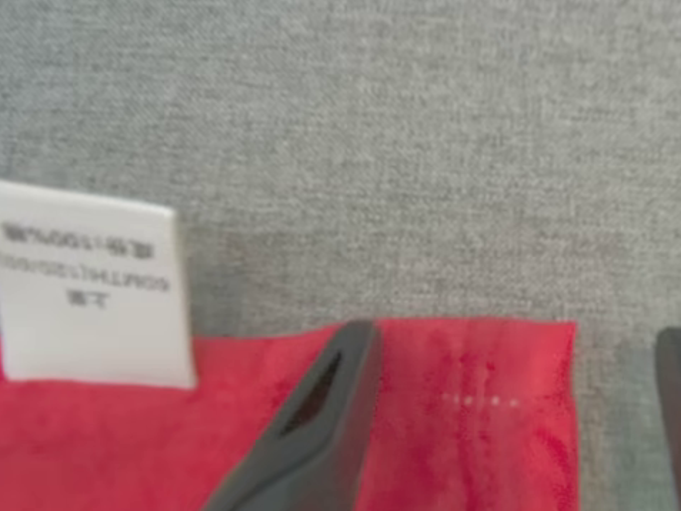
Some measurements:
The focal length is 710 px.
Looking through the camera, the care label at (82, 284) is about 104 mm away.
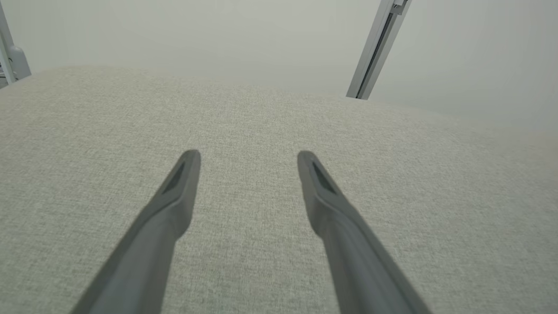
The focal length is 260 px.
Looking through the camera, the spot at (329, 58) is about 695 mm away.
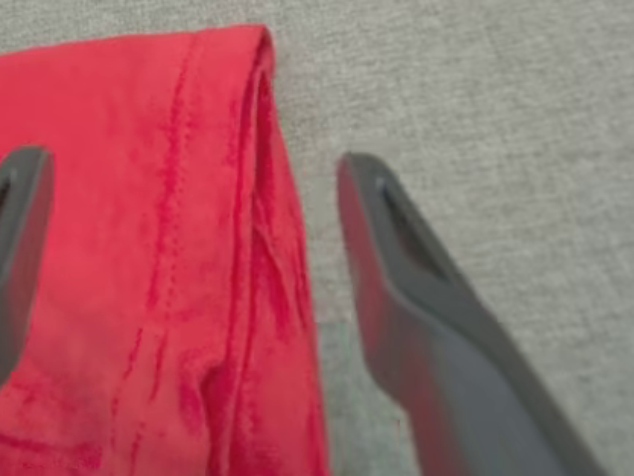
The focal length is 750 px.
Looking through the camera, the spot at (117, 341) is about 137 mm away.
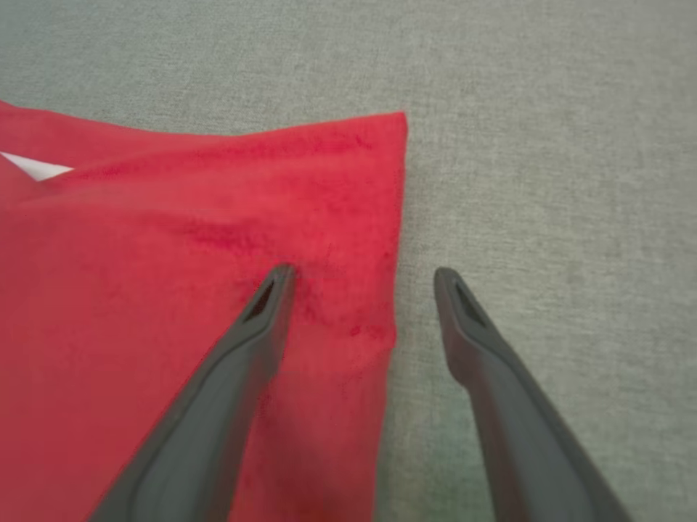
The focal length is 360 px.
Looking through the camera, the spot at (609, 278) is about 116 mm away.
